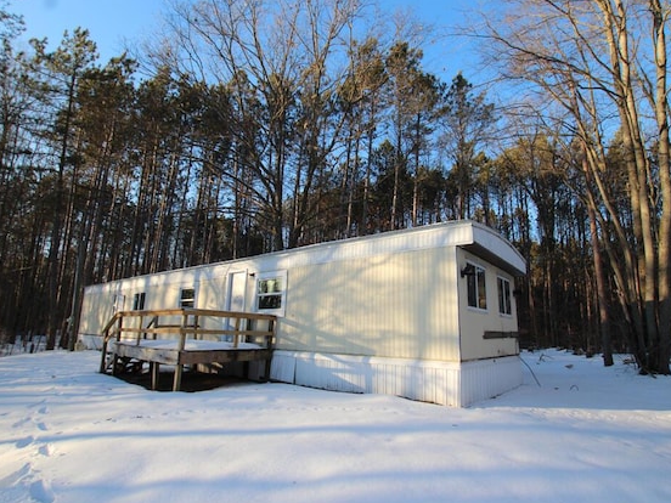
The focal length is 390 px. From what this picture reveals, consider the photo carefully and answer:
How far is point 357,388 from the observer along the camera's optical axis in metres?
6.80

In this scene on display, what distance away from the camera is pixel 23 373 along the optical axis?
27.9 feet

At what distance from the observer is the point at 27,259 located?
23365mm

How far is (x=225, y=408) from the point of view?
5.16 meters

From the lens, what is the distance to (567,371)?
36.0 ft

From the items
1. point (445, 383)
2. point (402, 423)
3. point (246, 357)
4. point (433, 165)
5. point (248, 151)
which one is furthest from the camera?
point (433, 165)

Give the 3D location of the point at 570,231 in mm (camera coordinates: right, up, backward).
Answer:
(14533, 1233, -23978)

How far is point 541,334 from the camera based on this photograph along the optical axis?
24527mm

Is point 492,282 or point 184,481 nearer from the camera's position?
point 184,481

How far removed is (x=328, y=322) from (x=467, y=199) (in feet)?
62.3

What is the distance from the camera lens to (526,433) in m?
4.04

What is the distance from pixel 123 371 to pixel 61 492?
23.3ft

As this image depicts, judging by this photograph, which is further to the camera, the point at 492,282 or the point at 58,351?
the point at 58,351

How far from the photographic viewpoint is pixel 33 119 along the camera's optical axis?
1527 cm

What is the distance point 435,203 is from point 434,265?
57.2ft

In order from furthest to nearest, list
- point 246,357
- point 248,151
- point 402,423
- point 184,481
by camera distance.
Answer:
point 248,151, point 246,357, point 402,423, point 184,481

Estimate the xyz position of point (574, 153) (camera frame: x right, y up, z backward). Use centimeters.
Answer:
(747, 305, -1215)

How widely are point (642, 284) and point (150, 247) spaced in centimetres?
2289

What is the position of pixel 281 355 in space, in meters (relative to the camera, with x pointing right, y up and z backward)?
(-1.11, -2.14, -8.12)

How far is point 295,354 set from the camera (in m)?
7.87

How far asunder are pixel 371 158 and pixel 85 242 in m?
14.4

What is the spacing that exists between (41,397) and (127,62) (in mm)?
14068

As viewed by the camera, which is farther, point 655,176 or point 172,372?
point 655,176
